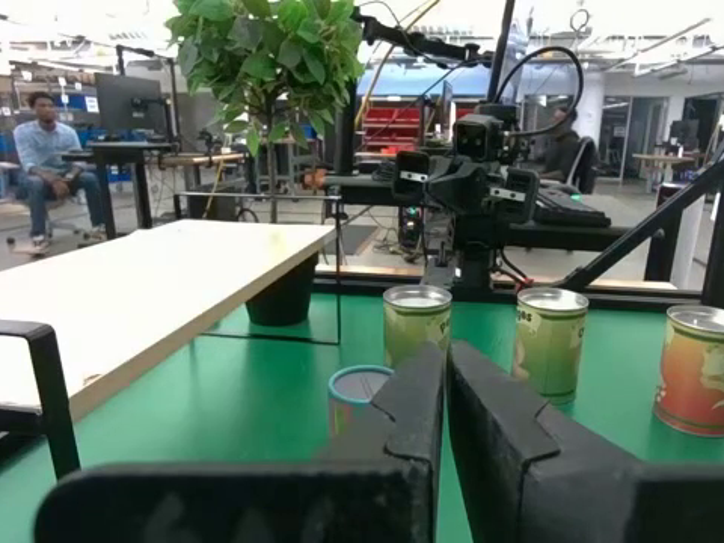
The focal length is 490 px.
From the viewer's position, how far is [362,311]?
70.4cm

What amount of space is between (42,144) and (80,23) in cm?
143.0

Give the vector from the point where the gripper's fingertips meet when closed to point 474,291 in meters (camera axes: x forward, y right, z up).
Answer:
(0.637, 0.156, -0.011)

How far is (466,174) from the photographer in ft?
1.76

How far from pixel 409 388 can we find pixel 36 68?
19.092 feet

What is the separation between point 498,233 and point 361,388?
0.42m

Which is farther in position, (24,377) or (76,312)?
(76,312)

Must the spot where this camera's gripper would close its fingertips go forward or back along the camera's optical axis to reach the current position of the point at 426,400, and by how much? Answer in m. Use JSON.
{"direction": "back", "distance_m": 0.034}

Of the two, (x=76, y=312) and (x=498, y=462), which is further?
(x=76, y=312)

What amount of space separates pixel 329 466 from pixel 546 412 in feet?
0.14

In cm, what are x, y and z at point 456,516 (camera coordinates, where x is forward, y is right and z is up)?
(31.8, 6.3, -16.3)

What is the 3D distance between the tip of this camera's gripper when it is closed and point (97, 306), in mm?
258

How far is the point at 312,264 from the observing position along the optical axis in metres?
0.66

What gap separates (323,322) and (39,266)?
13.71 inches

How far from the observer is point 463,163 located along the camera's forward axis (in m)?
0.56

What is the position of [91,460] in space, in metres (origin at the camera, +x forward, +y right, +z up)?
(0.398, -0.212, -0.149)

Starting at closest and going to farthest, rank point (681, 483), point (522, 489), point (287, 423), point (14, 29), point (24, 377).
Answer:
point (681, 483), point (522, 489), point (24, 377), point (287, 423), point (14, 29)

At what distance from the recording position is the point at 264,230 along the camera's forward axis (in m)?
0.55

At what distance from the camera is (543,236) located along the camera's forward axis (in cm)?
106.0

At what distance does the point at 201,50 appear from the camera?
53.0 cm

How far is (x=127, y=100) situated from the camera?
3.81 metres

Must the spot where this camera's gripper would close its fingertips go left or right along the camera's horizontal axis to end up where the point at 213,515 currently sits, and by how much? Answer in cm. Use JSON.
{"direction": "left", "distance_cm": 3.0}

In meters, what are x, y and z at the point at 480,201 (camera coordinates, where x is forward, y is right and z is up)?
(0.555, 0.137, 0.081)

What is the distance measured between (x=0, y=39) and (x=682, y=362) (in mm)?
5875

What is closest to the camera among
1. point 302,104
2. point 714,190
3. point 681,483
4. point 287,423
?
point 681,483

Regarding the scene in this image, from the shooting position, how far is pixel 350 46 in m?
0.56

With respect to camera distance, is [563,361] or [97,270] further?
[563,361]
